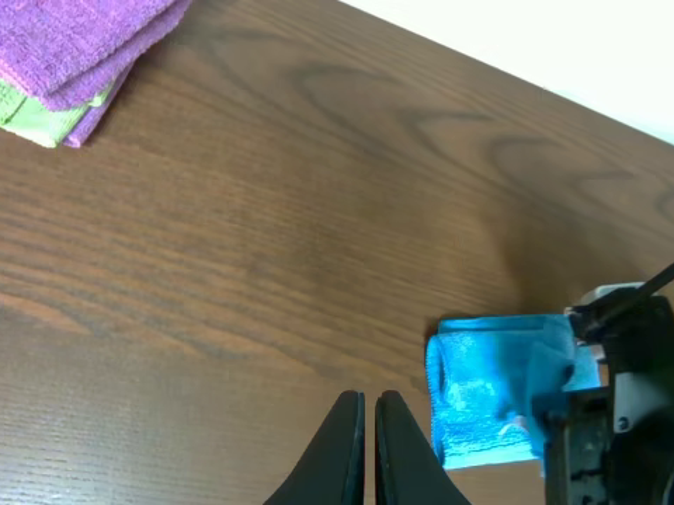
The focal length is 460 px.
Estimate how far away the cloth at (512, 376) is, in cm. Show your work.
Physical span ≈ 12.1 cm
Opposite edges: (507, 316), (520, 461)
Span in the image = √((520 - 507)² + (461 - 316)²) = 146 px
Depth = focal length × physical span / span in the image = 460 × 12.1 / 146 = 38.1 cm
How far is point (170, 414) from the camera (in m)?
0.314
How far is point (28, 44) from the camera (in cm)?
26.2
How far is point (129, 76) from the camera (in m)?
0.354
